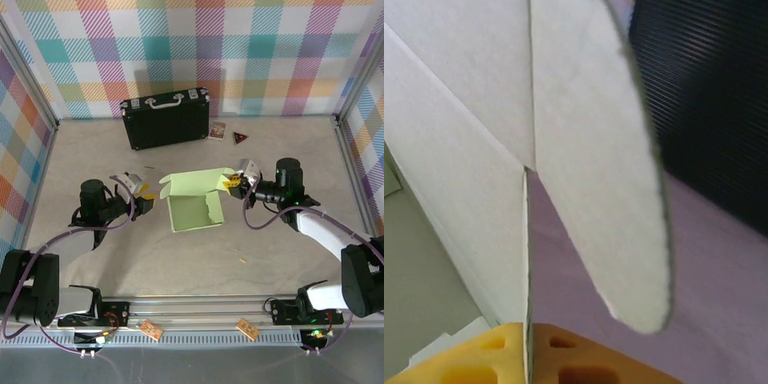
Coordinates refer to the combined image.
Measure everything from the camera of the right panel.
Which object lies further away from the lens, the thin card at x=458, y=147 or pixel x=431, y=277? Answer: Pixel x=431, y=277.
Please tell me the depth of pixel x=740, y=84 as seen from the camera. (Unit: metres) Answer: 0.365 metres.
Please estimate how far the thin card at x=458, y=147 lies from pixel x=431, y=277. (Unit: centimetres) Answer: 13.1 centimetres.
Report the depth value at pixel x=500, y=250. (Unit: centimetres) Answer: 10.0 centimetres.
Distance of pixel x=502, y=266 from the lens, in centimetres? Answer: 10.6 centimetres.
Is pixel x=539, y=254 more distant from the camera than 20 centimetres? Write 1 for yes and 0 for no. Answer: 1
